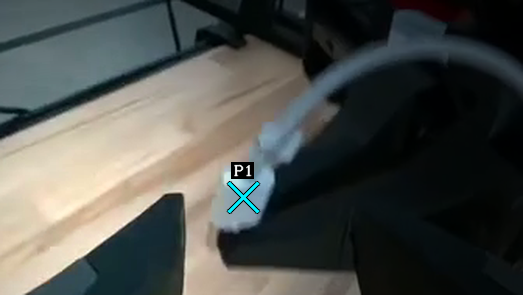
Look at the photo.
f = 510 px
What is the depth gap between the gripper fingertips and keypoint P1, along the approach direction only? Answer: 3 cm
